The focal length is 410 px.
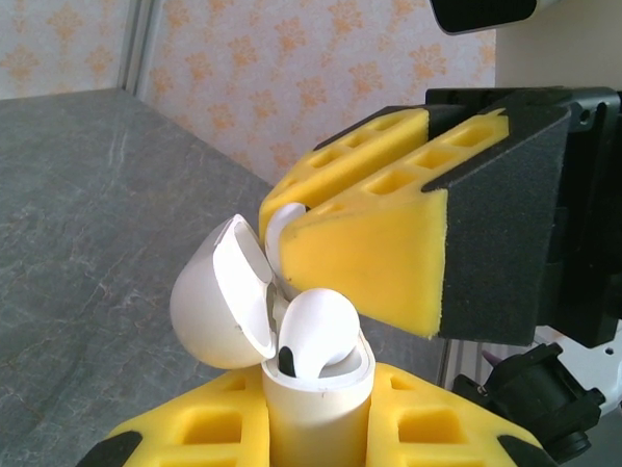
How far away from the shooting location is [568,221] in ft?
0.360

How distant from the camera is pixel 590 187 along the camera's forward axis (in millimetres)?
104

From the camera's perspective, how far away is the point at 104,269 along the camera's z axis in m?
0.422

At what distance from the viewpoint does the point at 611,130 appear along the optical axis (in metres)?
0.101

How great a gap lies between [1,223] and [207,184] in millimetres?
272

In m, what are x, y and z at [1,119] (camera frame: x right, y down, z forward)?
(-0.411, -0.152, 0.541)

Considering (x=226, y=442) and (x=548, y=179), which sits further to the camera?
(x=548, y=179)

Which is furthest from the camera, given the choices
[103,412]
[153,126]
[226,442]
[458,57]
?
[153,126]

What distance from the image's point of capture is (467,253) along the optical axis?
0.089 m

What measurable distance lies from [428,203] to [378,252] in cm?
1.6

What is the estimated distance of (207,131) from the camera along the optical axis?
0.783 m

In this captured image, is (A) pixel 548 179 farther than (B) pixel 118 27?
No

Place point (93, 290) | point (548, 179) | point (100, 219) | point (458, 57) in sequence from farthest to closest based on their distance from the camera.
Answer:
point (458, 57) > point (100, 219) > point (93, 290) > point (548, 179)

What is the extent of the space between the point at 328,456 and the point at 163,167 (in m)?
0.599

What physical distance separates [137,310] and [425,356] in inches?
14.02

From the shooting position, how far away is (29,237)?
1.359 feet

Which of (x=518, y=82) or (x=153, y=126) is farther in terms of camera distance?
(x=153, y=126)

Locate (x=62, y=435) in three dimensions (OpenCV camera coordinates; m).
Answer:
(-0.180, 0.147, 0.294)

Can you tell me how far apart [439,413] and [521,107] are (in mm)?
77

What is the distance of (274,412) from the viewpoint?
0.232ft

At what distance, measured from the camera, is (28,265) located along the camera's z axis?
1.276 feet

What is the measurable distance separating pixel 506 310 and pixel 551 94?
0.055 m

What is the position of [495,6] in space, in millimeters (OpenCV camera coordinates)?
(53, -65, 117)
